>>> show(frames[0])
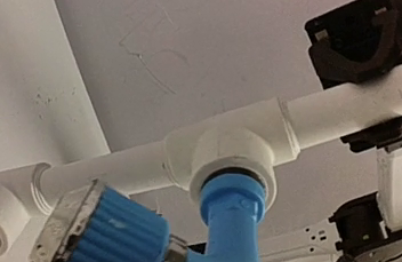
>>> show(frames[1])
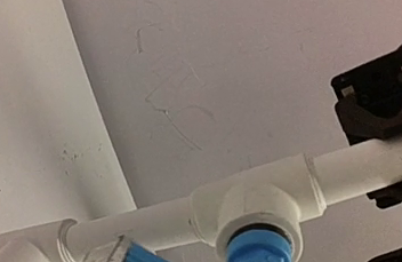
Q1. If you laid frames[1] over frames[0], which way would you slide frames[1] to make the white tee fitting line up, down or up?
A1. up

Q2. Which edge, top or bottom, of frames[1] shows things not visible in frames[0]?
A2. top

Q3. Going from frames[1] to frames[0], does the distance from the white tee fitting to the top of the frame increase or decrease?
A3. decrease

